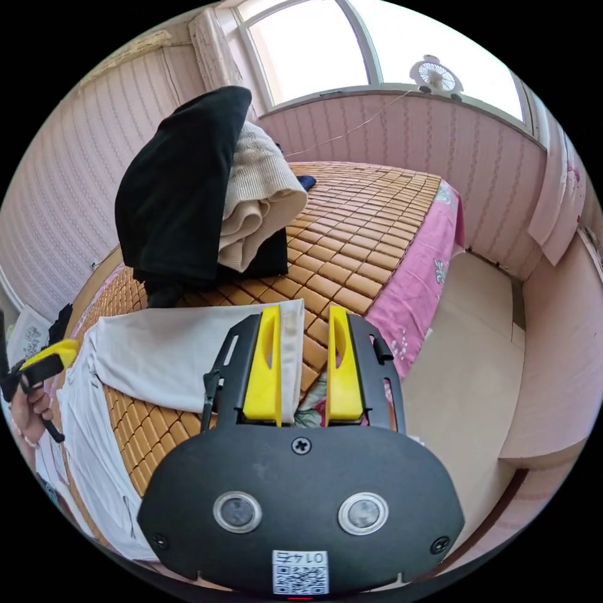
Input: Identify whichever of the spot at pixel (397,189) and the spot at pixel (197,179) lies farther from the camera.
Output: The spot at pixel (397,189).
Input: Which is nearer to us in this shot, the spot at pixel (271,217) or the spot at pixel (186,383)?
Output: The spot at pixel (186,383).
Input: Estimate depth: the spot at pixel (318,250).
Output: 24.4 cm.
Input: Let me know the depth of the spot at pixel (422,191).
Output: 31.1 cm.
